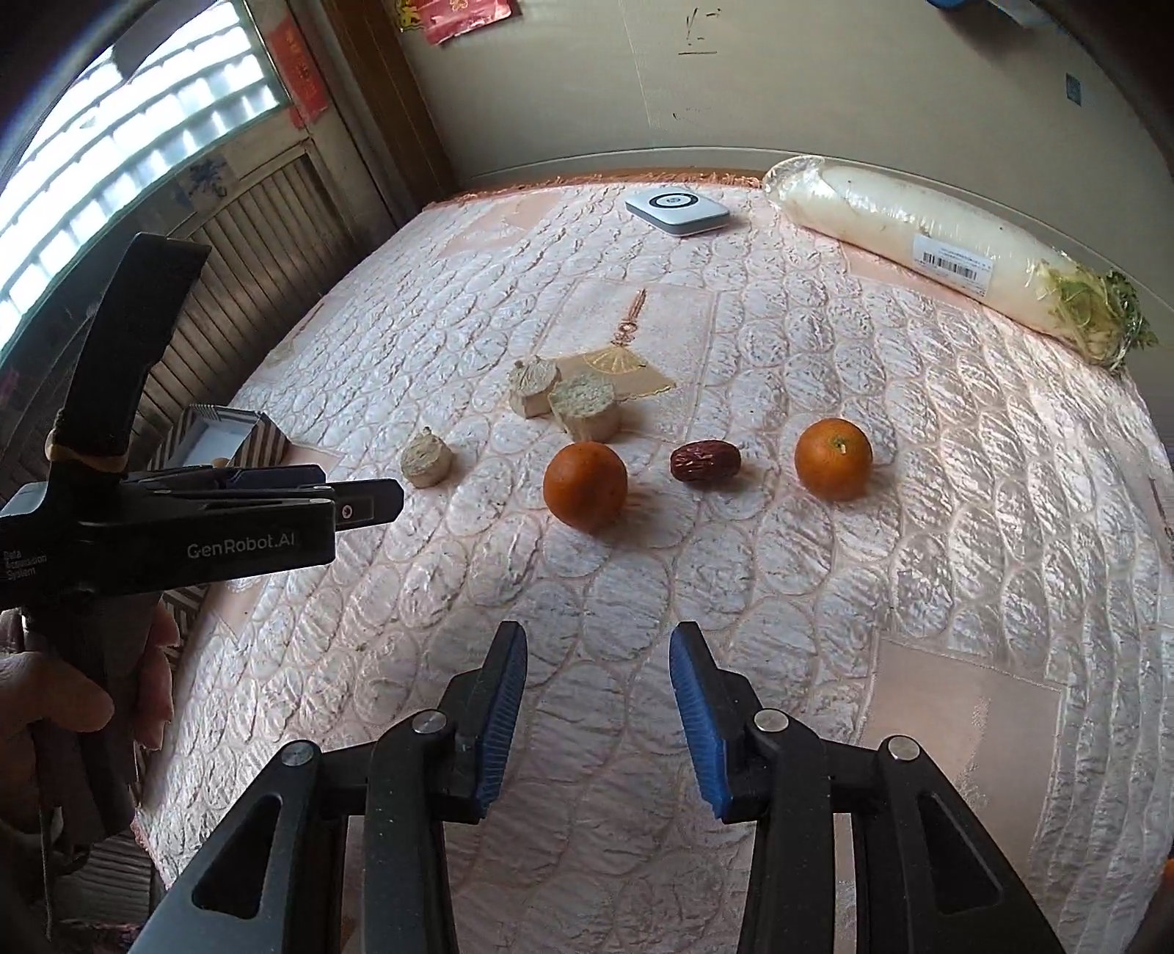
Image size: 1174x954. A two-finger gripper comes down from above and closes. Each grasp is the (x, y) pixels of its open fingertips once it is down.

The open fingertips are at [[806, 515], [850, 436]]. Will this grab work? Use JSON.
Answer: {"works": true}

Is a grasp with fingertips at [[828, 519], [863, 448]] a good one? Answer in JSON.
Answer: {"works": true}

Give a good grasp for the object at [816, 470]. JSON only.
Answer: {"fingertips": [[770, 448], [887, 497]]}

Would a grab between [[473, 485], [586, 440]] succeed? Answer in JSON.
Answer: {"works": false, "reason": "misses"}

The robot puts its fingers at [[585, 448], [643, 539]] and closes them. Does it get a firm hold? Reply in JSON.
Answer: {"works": true}

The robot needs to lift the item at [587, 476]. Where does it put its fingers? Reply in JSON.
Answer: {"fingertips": [[528, 525], [654, 474]]}

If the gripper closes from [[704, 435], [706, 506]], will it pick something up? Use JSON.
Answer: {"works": true}

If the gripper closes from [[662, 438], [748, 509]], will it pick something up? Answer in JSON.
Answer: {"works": true}

